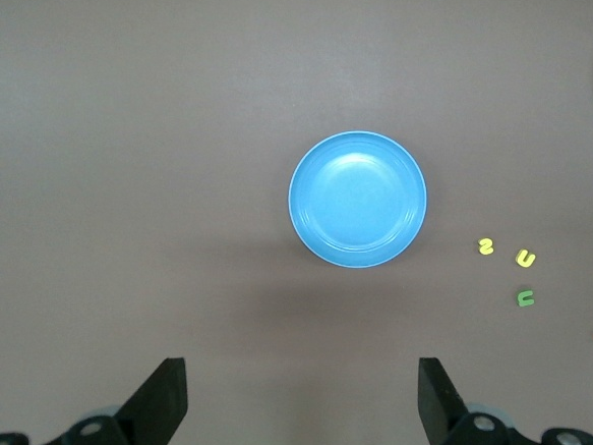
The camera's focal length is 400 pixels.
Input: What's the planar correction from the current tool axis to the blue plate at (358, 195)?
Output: right 5.4 centimeters, up 5.8 centimeters
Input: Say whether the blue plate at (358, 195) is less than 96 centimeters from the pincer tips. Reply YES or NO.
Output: YES
